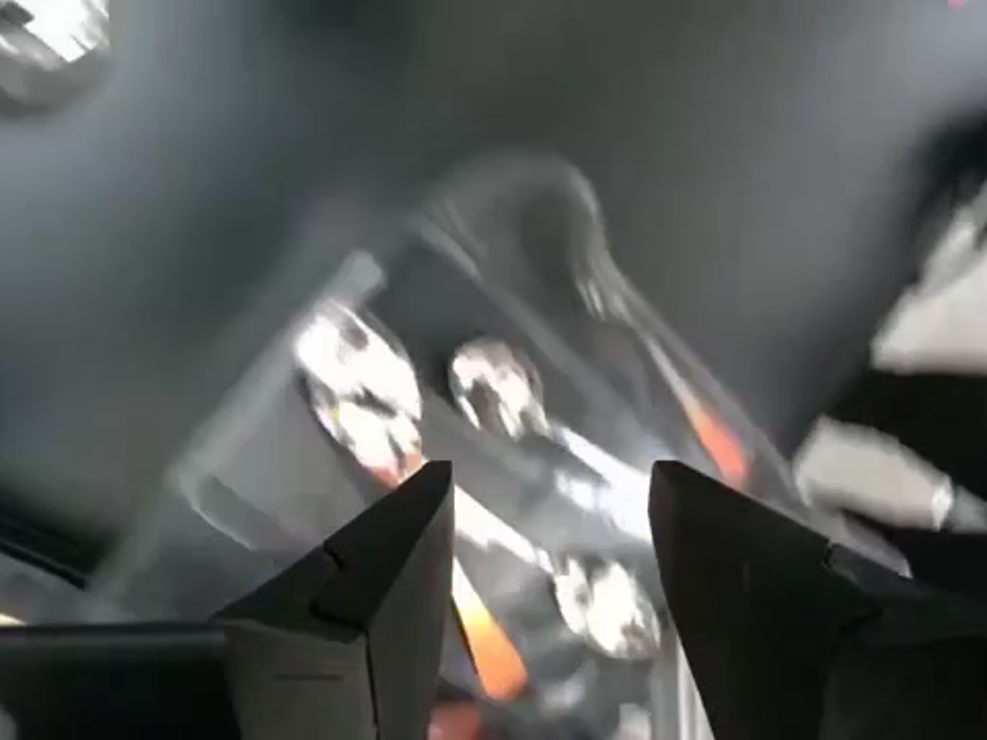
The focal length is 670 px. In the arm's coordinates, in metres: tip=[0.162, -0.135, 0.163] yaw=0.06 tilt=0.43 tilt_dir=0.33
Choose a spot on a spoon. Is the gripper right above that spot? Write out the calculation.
Spoon: at (360, 383)
Going straight down, the gripper lands at: (344, 330)
Gap right in the picture ≈ 0.005 m
Gap up in the picture ≈ -0.022 m
Picture right, in the arm's axes = (cos(yaw), sin(yaw)) = (cos(0.06), sin(0.06)) = (0.998, 0.060)
Picture up, in the arm's axes = (-sin(yaw), cos(yaw)) = (-0.060, 0.998)
Move = gap right · picture right + gap up · picture up = 0.005 · (0.998, 0.060) + (-0.022) · (-0.060, 0.998) = (0.006, -0.022) m
New position = tip + move = (0.162, -0.135) + (0.006, -0.022) = (0.168, -0.157) m
Distance to move = √(0.006² + (-0.022)²) = 0.023 m
Lined up (within 0.02 m)? 0.023 ≥ 0.02, so no
